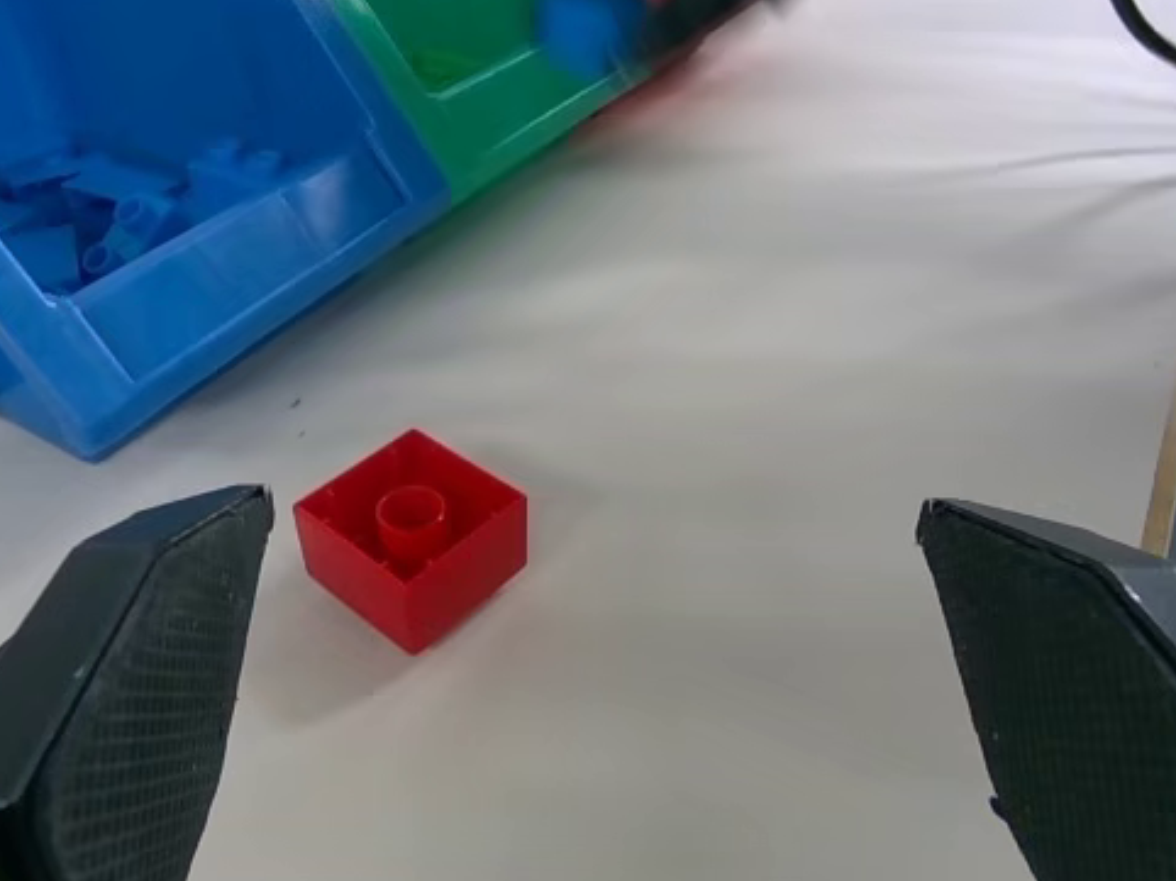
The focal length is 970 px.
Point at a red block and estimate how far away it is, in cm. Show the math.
Pixel: (411, 533)
Endpoints: (341, 600), (480, 469)
Span in pixels = √((480 − 341)² + (600 − 469)²) = 191 px
Physical span ≈ 3.6 cm
Distance from the camera = focal length × physical span ÷ span in pixels = 970 × 3.6 ÷ 191 = 18.3 cm
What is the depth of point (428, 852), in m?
0.148
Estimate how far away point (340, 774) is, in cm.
16.0
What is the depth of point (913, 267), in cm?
28.3
